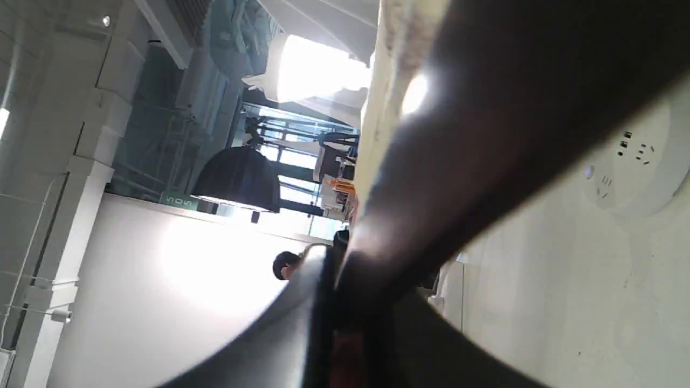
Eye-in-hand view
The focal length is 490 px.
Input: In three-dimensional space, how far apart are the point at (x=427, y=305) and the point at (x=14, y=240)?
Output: 4.29 meters
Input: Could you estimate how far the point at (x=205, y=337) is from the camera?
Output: 3.74 meters
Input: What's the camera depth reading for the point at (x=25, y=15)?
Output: 3.53 meters
